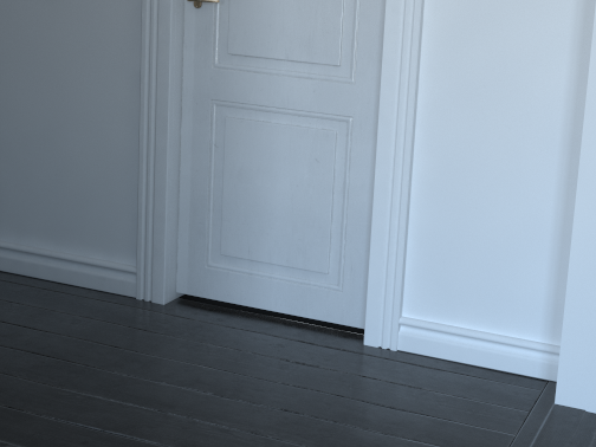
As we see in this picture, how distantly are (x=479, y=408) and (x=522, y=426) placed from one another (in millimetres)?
149

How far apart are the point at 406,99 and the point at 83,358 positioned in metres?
1.32

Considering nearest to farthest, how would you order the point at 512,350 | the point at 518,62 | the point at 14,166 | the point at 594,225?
1. the point at 594,225
2. the point at 518,62
3. the point at 512,350
4. the point at 14,166

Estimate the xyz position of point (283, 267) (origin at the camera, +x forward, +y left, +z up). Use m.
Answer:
(3.80, 0.05, -0.16)

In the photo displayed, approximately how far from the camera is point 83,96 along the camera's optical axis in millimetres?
3941

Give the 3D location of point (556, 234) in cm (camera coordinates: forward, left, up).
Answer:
(327, -82, -4)

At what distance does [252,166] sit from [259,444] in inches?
46.4

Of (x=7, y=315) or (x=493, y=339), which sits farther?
(x=7, y=315)

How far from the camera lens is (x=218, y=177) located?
151 inches

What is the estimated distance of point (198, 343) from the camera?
359 cm

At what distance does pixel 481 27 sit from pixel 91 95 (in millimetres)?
1512

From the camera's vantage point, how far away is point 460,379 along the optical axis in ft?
11.0

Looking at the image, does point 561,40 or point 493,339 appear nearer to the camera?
point 561,40

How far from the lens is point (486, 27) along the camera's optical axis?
3224mm

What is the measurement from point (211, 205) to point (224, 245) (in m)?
0.15

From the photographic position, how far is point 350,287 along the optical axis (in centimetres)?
369

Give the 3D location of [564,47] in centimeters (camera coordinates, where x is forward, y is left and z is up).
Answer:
(313, -82, 54)

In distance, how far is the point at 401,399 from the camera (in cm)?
320

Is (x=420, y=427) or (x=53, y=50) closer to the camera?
(x=420, y=427)

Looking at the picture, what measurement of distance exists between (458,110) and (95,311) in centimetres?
150

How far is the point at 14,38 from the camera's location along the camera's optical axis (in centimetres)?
402

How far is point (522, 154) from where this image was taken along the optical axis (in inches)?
128

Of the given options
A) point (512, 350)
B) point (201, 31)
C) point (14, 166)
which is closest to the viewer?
point (512, 350)
